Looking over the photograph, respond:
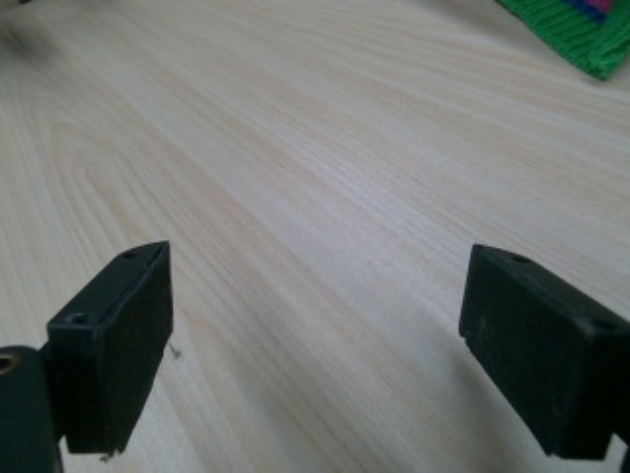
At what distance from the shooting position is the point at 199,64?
225 mm

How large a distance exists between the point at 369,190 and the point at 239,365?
0.241ft

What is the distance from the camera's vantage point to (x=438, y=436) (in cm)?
10.5

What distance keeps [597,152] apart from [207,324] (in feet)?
0.442

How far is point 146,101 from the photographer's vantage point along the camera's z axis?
0.215 metres

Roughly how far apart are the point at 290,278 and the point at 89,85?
0.618 ft

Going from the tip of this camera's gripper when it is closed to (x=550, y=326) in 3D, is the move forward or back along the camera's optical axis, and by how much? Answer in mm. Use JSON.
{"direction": "back", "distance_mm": 42}

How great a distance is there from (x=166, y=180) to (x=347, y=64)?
0.318ft

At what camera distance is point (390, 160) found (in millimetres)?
158

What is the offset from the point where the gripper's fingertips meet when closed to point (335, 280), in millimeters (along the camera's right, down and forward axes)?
(8, 7, 22)

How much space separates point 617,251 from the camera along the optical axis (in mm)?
123

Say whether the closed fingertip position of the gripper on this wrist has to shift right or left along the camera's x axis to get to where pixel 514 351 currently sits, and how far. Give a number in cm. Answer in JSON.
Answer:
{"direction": "right", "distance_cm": 3.7}

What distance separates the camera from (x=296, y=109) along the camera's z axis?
0.185 metres

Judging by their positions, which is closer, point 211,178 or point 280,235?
point 280,235

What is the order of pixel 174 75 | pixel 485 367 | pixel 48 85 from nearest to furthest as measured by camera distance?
pixel 485 367
pixel 174 75
pixel 48 85

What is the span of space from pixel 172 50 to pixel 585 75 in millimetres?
201

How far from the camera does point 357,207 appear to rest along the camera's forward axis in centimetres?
14.9

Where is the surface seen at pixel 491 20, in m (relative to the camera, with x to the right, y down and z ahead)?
(0.076, -0.093, 0.192)

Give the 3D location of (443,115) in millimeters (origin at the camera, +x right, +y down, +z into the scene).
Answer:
(48, -45, 165)

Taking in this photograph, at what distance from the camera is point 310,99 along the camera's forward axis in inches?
7.39

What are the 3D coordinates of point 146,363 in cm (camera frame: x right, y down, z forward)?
(-3.2, 2.4, 7.9)

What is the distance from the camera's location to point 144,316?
76 mm

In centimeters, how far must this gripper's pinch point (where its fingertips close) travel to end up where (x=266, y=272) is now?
3.2

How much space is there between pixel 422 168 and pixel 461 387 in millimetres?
75

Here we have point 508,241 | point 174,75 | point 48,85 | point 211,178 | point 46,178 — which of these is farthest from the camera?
point 48,85

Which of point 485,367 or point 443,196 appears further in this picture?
point 443,196

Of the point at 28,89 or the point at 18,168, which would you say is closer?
the point at 18,168
